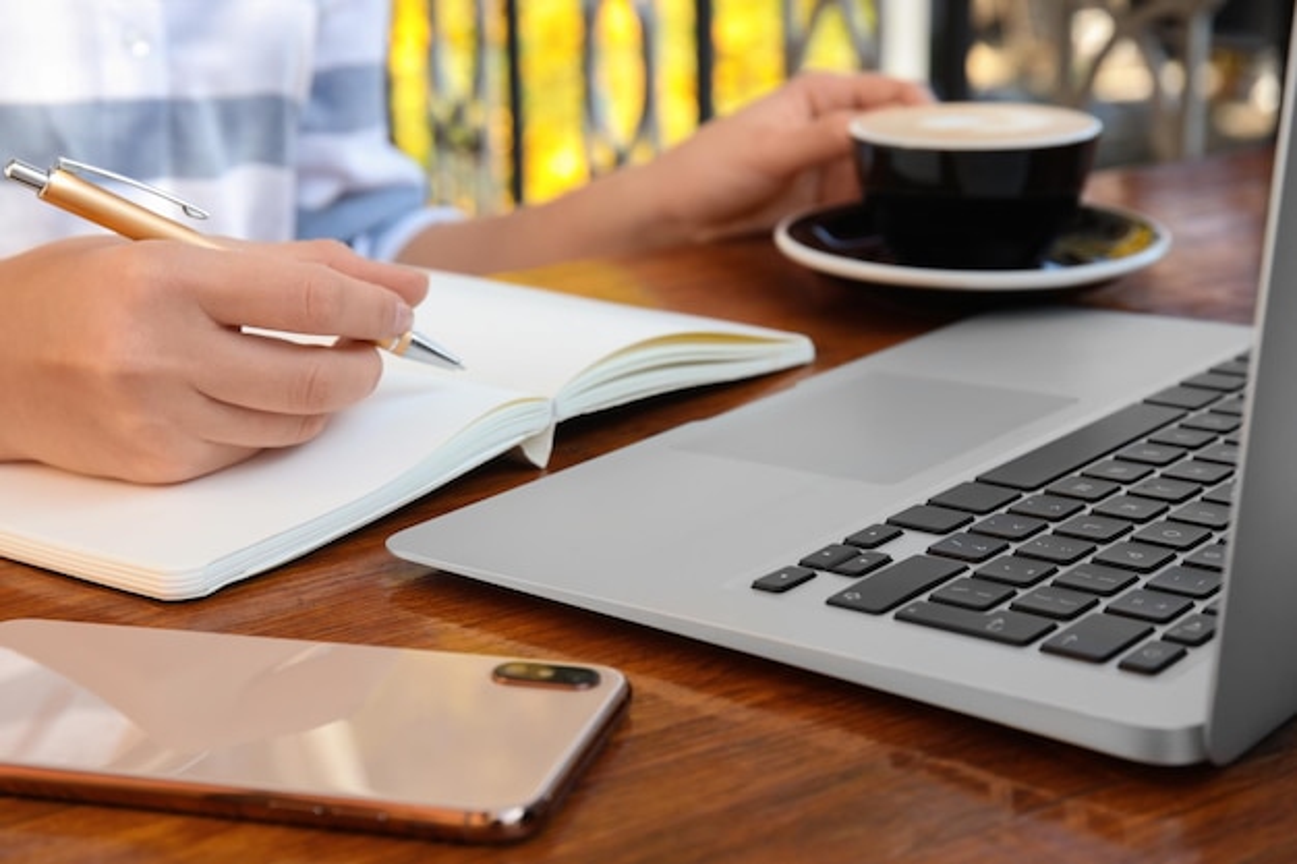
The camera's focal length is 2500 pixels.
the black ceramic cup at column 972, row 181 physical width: 8cm.
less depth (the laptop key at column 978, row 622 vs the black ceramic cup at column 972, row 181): The laptop key.
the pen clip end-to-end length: 4cm.
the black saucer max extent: 14cm.
